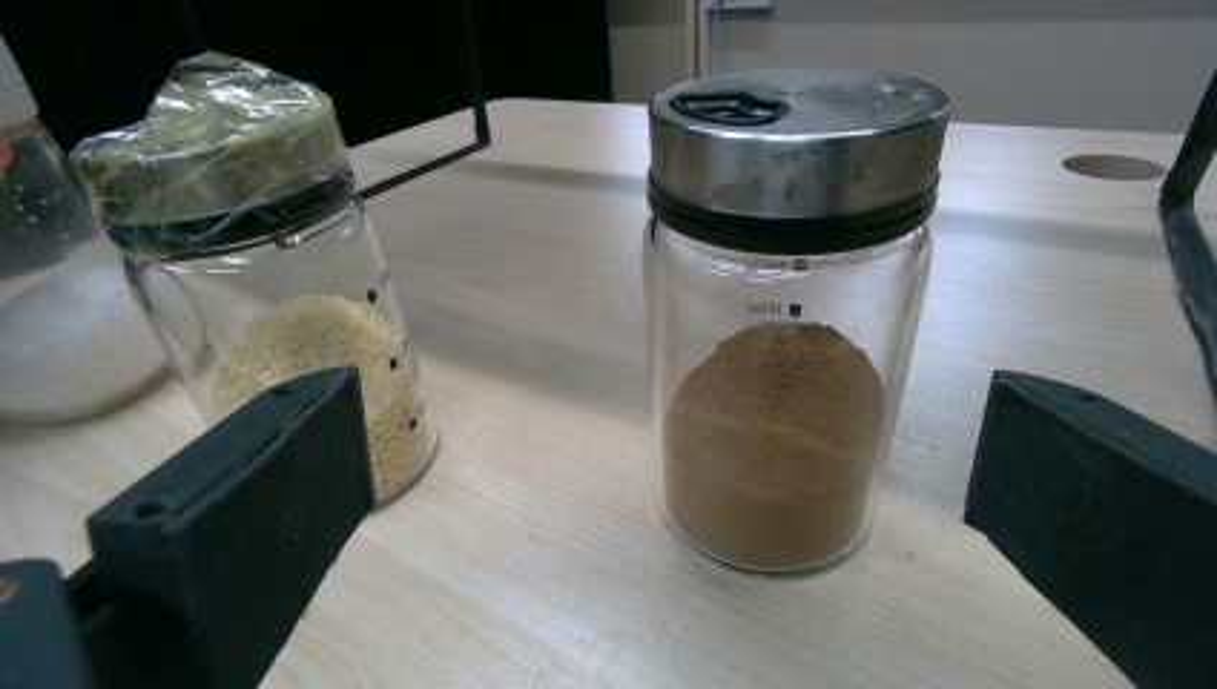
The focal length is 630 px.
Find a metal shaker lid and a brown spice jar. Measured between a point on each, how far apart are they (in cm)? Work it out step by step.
Metal shaker lid: at (796, 150), depth ≈ 9.9 cm
Brown spice jar: at (776, 411), depth ≈ 12.6 cm
Gap across the image ≈ 4.5 cm
Depth gap = 12.6 - 9.9 = 2.7 cm
Distance = sqrt(gap across the image^2 + depth gap^2) = sqrt(4.5^2 + 2.7^2) = 5.2 cm
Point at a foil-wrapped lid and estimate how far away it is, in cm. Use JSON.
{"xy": [225, 167], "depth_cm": 12.9}
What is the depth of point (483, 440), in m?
0.21
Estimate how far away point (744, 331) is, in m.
0.12
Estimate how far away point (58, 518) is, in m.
0.19
